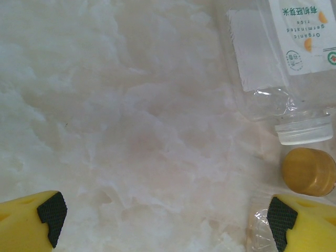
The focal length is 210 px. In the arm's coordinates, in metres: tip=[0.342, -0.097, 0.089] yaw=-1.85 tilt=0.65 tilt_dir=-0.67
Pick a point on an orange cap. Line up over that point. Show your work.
Orange cap: pixel (308, 171)
Spot straight below the gripper: (139, 183)
Error right in the image ≈ 0.130 m
Error up in the image ≈ 0.010 m
Image right, in the arm's axes = (cos(yaw), sin(yaw)) = (cos(-1.85), sin(-1.85)) = (-0.276, -0.961)
Image up, in the arm's axes = (-sin(yaw), cos(yaw)) = (0.961, -0.276)
Move = error right · image right + error up · image up = 0.130 · (-0.276, -0.961) + 0.010 · (0.961, -0.276) = (-0.026, -0.128) m
Target = tip + move = (0.342, -0.097) + (-0.026, -0.128) = (0.316, -0.225) m
Length of the move = √((-0.026)² + (-0.128)²) = 0.131 m
Lined up before the move (within 0.02 m)? 0.131 ≥ 0.02, so no
